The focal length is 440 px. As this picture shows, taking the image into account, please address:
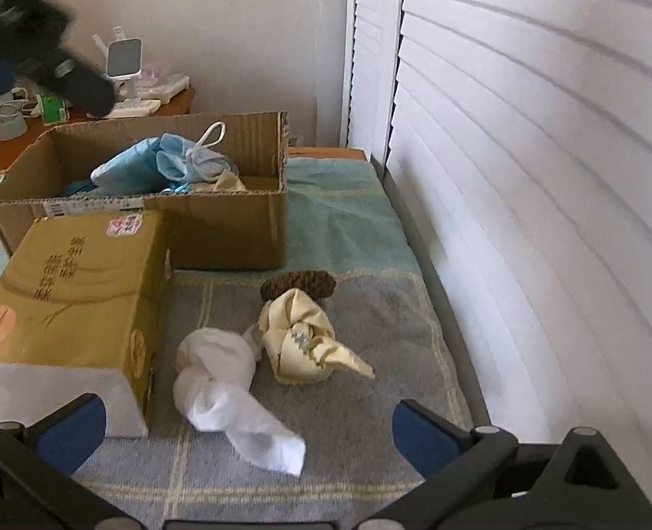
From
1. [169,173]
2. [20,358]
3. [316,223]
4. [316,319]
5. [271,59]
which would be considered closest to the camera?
[20,358]

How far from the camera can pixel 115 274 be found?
0.211m

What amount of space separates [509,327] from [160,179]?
0.261m

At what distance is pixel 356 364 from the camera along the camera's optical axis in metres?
0.196

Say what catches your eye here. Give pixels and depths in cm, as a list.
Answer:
- checked cloth (355, 425): 21.7 cm
- yellow tissue pack (75, 306): 19.0 cm
- small brown tuft (299, 285): 24.5 cm
- bundled cream cloth (302, 342): 21.6 cm
- blue face mask (152, 168): 31.1 cm
- knotted white sock (224, 384): 19.5 cm

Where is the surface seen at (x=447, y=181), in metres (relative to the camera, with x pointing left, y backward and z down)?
(-0.091, -0.320, -0.061)

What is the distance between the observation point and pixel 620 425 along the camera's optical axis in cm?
13.2

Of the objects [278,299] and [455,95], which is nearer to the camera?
[278,299]

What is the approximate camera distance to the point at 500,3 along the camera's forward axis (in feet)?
0.684

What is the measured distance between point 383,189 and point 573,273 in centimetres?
27.0

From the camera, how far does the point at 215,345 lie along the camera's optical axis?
0.213 meters

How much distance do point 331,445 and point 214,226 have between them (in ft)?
0.508

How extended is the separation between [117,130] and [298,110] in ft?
2.193

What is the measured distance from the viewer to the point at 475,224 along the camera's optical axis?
0.273 meters

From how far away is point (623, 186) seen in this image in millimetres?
138

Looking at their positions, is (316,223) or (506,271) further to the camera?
(316,223)

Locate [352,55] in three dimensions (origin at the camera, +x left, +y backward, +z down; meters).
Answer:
(-0.067, -0.839, -0.424)

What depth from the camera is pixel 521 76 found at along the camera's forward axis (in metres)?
0.203
